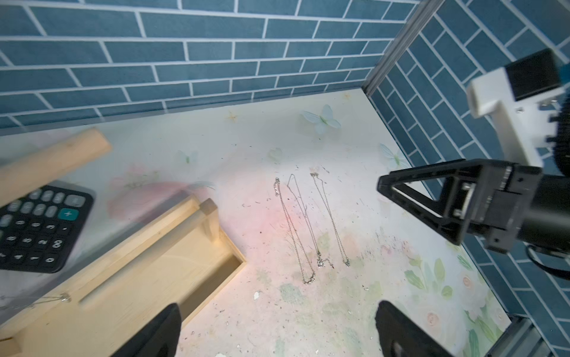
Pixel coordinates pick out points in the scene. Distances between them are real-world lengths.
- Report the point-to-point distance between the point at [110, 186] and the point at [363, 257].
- 50.9 cm.
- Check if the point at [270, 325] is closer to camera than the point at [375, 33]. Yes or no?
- Yes.
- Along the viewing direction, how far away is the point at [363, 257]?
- 43.5 cm.
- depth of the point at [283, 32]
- 42.1 cm.
